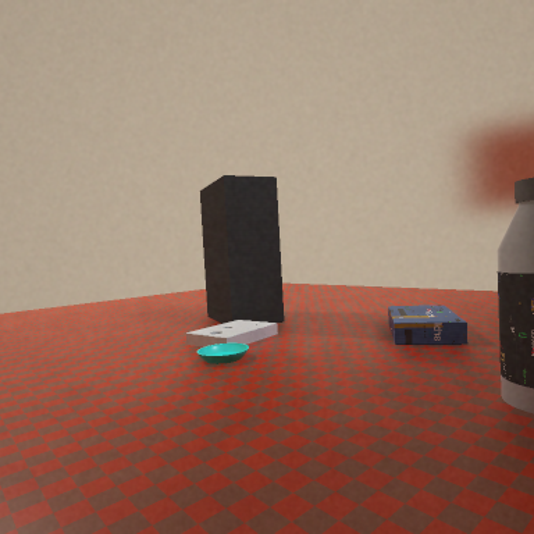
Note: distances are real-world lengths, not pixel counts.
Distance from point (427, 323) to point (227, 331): 22 cm
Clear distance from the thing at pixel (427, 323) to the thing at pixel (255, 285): 15 cm
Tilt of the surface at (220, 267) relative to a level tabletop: 90 deg
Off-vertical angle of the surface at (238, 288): 1 deg
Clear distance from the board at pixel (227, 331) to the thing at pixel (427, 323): 14 cm
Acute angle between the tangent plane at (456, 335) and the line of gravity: 0 deg
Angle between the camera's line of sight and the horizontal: 2 deg
